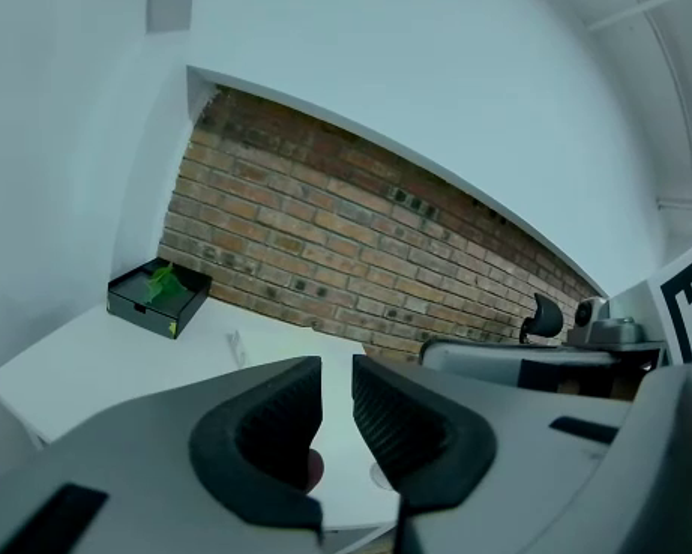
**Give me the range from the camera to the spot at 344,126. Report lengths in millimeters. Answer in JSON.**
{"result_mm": 612}

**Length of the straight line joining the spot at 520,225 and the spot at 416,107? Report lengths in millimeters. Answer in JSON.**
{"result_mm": 703}

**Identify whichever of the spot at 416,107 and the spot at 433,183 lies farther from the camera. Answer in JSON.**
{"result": "spot at 433,183"}

